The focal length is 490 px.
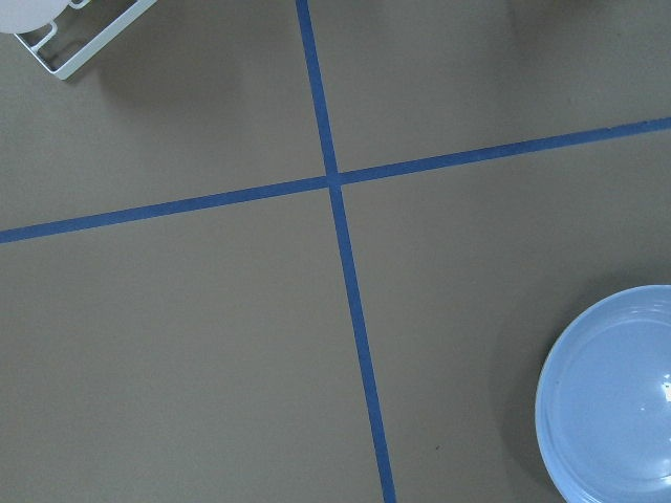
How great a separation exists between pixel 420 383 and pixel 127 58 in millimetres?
356

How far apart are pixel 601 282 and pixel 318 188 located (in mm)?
245

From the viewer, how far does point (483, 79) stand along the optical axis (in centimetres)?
40.3

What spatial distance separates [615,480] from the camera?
392 mm

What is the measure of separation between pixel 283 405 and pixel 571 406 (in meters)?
0.233

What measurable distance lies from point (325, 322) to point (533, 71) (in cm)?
26.9

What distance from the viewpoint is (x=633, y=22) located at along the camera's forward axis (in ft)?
1.334

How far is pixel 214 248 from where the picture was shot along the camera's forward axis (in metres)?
0.394

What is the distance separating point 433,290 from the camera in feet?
1.301

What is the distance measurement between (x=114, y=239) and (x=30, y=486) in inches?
8.19

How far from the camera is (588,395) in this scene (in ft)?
1.296

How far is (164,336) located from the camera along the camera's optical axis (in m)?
0.392

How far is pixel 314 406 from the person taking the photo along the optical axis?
1.285 ft

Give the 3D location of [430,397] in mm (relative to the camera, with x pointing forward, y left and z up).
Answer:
(394, -76, -116)

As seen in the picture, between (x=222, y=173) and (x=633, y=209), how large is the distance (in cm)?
33.9

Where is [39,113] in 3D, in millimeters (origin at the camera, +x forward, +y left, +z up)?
(395, 241, 115)

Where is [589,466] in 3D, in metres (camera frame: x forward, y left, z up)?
(0.392, -0.205, -0.172)

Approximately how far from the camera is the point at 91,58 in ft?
1.301
